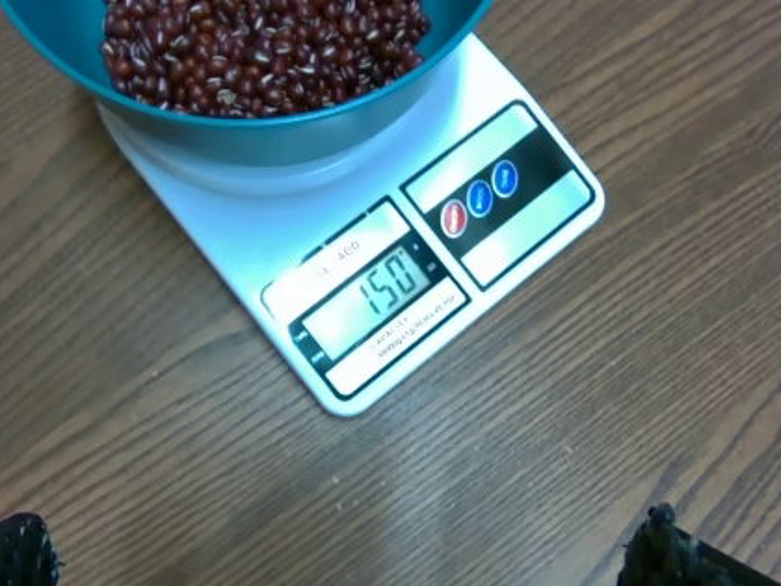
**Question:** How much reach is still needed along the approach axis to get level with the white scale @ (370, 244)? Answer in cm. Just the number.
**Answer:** 16.7

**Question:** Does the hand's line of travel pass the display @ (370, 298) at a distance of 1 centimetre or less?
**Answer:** No.

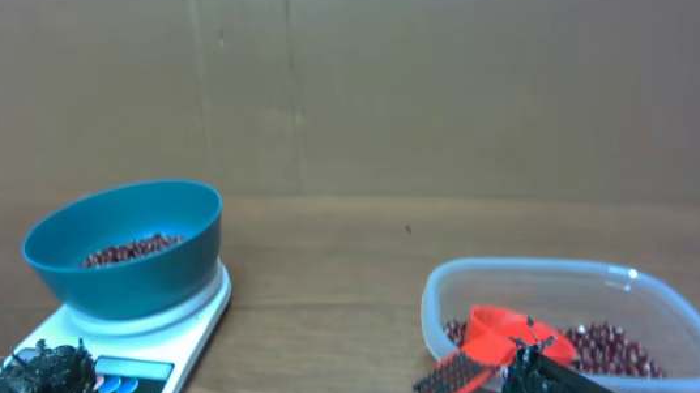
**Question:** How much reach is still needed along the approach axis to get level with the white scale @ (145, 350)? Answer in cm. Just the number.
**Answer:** 18.8

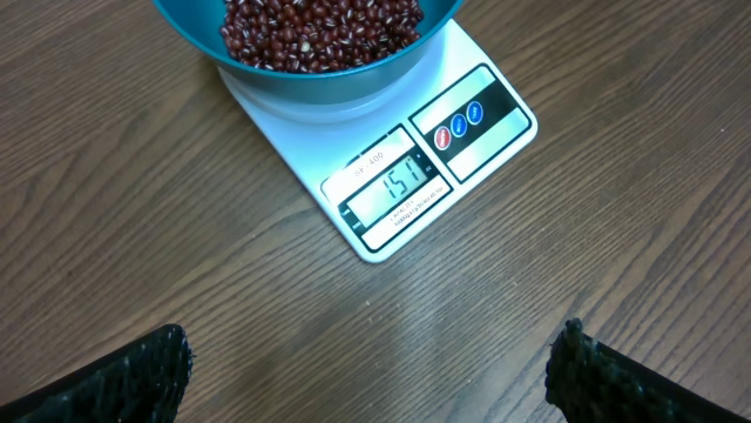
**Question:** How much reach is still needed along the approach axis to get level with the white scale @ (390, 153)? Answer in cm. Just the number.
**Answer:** 16.8

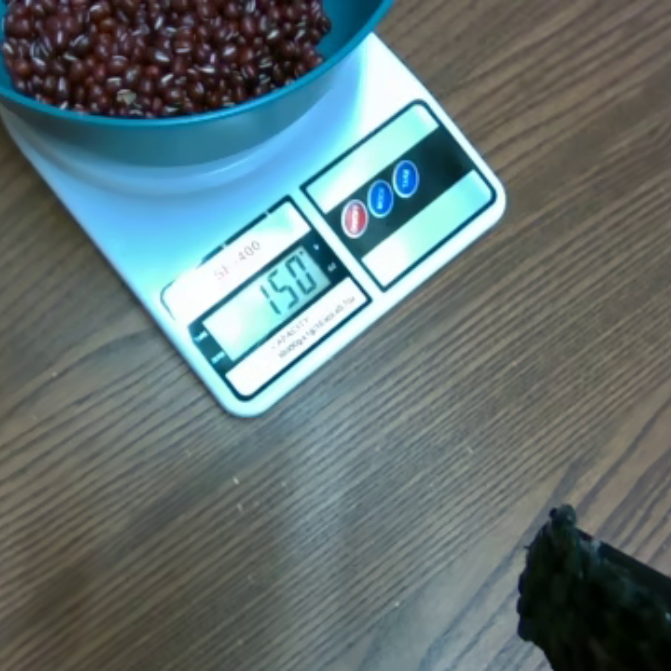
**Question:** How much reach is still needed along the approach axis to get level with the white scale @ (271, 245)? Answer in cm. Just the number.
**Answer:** 16.7

